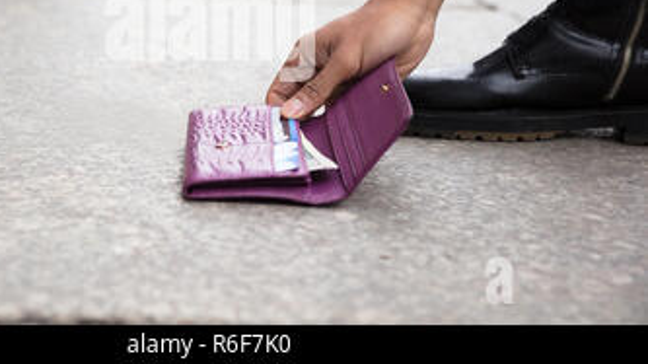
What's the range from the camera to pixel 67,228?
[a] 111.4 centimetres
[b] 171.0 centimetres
[a]
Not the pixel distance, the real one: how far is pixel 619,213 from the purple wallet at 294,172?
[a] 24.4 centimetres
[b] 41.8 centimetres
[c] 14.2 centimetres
[a]
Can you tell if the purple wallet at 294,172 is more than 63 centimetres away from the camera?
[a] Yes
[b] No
[a]
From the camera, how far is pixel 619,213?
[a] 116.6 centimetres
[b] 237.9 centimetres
[a]
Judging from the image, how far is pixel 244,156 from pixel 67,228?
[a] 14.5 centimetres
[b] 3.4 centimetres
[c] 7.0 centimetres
[a]
